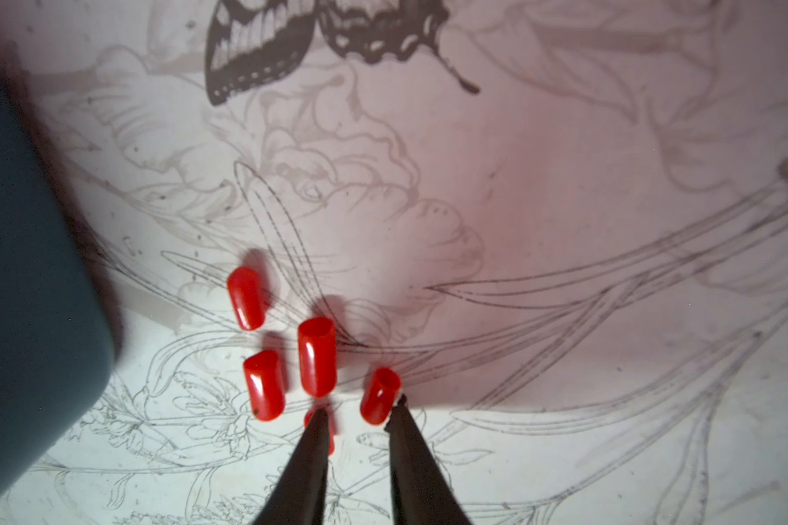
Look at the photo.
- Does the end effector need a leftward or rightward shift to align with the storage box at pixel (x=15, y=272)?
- Left.
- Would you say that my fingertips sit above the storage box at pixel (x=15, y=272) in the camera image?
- No.
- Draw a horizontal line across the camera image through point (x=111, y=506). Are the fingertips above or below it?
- Above.
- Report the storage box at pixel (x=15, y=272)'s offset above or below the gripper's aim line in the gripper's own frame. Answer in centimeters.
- 4.9 cm up.
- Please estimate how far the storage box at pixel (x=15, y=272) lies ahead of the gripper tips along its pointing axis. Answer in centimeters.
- 0.6 cm.
